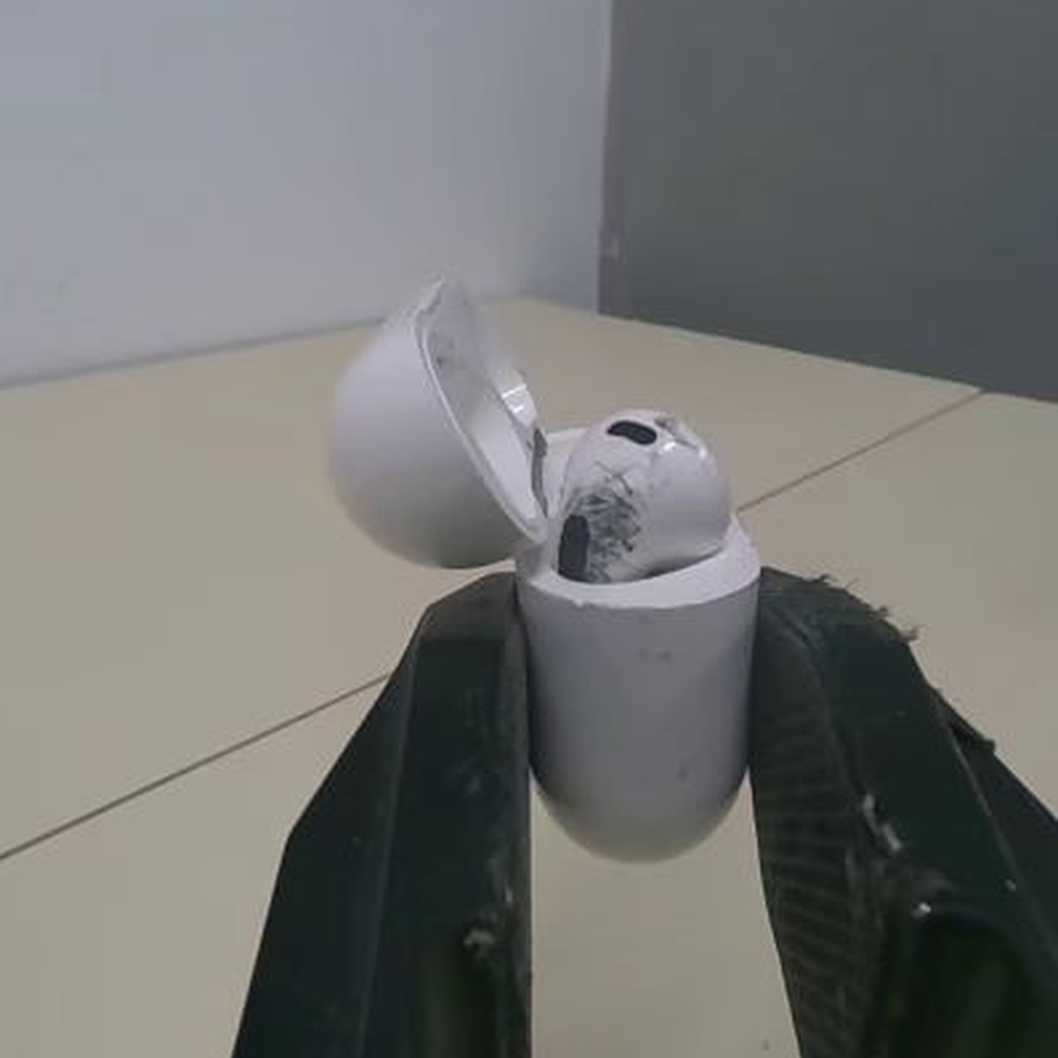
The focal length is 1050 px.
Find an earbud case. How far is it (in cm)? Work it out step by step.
Position in the image: (445, 466)
Endpoints: (401, 309), (733, 797)
Span in pixels = √((733 - 401)² + (797 - 309)²) = 590 px
Physical span ≈ 4.7 cm
Distance = focal length · physical span / span in pixels = 1050 · 4.7 / 590 = 8.4 cm
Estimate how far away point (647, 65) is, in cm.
86.3
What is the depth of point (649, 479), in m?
0.08
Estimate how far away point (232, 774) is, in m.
0.27
